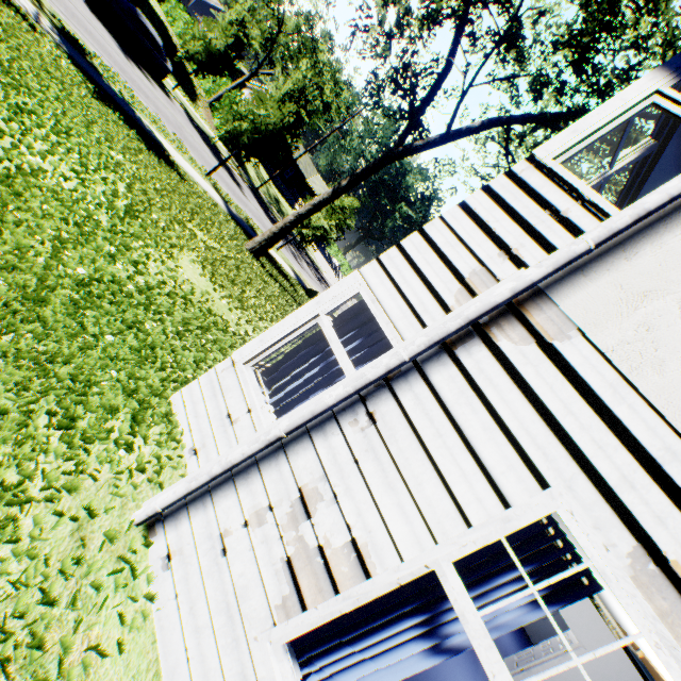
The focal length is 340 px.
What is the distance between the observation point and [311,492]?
7.68ft

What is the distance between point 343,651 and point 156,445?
2.30 meters

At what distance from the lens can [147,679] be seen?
7.29 ft

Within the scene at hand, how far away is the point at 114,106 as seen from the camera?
11531 millimetres

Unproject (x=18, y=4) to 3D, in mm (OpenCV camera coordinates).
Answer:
(-9099, -9490, 9625)

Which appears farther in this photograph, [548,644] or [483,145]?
[483,145]

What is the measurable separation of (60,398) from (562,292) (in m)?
3.75

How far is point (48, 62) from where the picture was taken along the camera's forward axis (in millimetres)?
8477

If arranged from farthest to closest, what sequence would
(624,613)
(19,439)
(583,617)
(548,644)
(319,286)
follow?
(319,286) → (548,644) → (583,617) → (624,613) → (19,439)

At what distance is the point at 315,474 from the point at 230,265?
893 cm

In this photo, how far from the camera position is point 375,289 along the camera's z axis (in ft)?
10.8

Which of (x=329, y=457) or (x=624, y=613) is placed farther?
(x=624, y=613)

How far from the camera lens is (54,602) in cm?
196

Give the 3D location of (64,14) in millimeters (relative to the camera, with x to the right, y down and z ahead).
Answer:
(-10466, -12362, 12906)

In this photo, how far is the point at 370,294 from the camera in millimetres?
3277

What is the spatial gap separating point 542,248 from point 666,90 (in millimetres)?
1712

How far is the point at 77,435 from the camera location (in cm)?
260

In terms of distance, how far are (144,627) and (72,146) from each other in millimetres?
7476

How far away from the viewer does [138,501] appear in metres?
2.79

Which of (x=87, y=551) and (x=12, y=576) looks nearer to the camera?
(x=12, y=576)

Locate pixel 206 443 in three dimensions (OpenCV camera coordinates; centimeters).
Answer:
(-135, 103, 343)

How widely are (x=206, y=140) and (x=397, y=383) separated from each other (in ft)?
93.4

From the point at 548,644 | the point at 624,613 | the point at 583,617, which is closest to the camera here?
the point at 624,613
